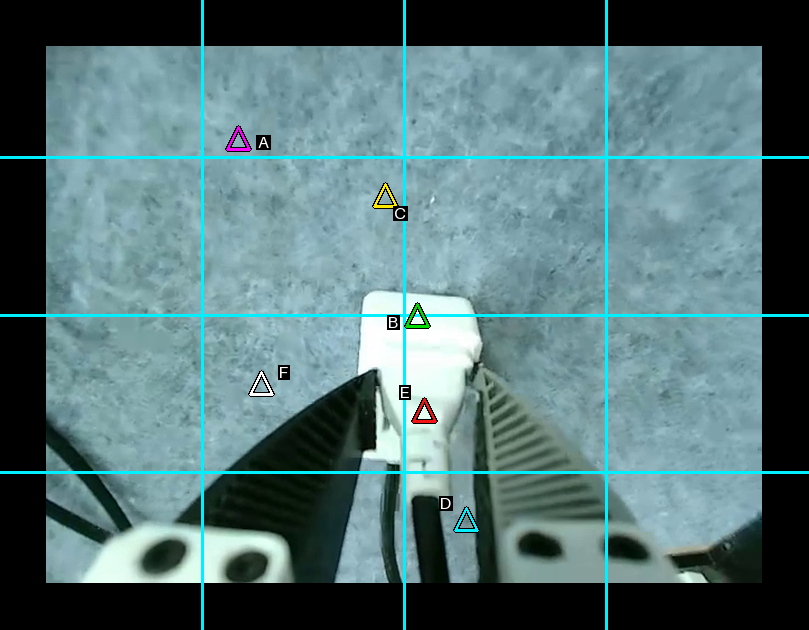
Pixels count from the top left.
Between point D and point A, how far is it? 159 millimeters
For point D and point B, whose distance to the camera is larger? point D
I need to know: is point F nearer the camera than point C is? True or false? false
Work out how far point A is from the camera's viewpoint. 107 millimeters
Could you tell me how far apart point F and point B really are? 55 millimeters
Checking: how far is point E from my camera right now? 117 millimeters
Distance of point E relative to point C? 50 millimeters
